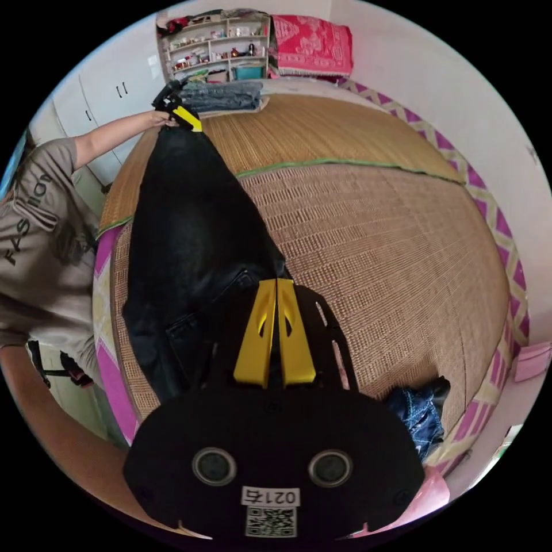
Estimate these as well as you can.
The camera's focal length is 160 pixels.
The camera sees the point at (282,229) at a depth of 12.4 inches.
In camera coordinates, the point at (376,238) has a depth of 13.1 inches.
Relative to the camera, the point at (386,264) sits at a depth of 12.5 inches.
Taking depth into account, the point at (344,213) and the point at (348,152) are 12.8 inches apart.
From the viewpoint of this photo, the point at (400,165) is 18.4 inches away.
